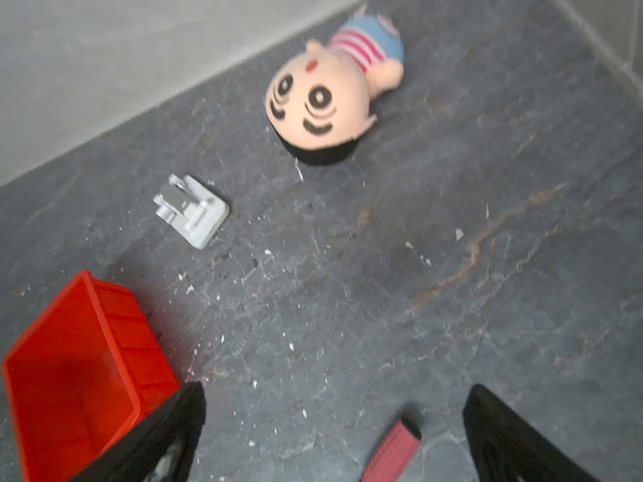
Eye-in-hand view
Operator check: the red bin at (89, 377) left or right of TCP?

left

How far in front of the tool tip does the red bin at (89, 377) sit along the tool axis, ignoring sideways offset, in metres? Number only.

0.170

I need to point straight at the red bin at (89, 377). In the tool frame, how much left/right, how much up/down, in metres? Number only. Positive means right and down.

(-0.304, 0.207)

